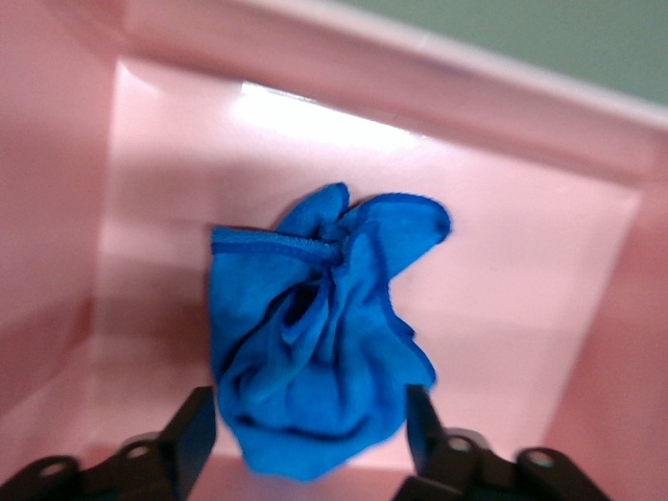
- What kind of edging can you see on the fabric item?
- It has a stitched border in a darker shade running along its edges.
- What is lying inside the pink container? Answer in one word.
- Cloth
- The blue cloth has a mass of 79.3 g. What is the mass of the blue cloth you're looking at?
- The blue cloth has a mass of 79.3 g.
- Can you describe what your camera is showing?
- A crumpled blue cloth lies in a pink plastic bin, with two black gripper fingers reaching in from the bottom of the view and a greenish surface visible beyond the bin's rim.
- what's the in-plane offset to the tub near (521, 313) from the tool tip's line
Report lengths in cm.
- right: 12.7 centimeters and up: 1.1 centimeters
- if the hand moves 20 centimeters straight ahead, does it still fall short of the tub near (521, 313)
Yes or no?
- no
